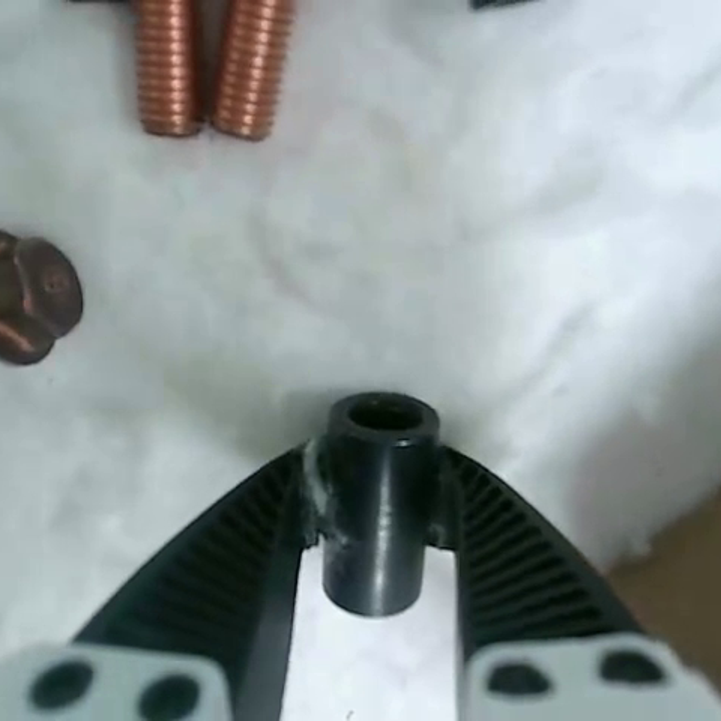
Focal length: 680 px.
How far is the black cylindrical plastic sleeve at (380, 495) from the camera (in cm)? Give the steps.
True span ≈ 4.1 cm
Edge pixels: (380, 394), (380, 616)
Span in the image = 616 - 394 = 222 px
Distance from the camera = focal length × true span / span in the image = 680 × 4.1 / 222 = 12.6 cm
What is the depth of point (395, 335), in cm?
12.4
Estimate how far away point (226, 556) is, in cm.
10.0
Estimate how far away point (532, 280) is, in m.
0.119
